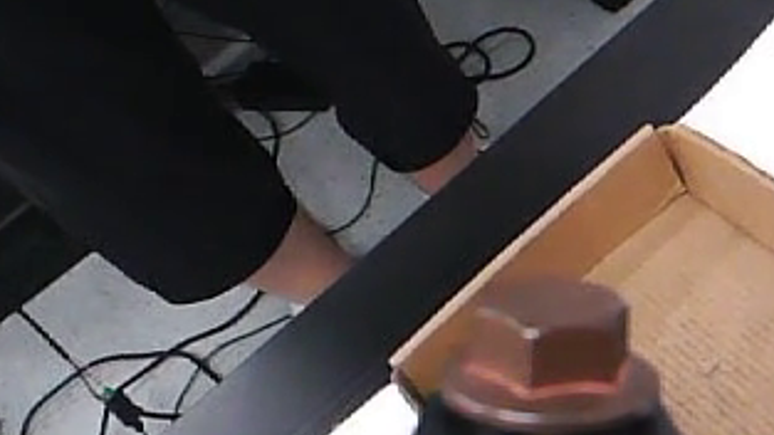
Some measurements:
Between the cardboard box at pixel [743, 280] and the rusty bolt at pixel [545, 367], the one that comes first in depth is the rusty bolt.
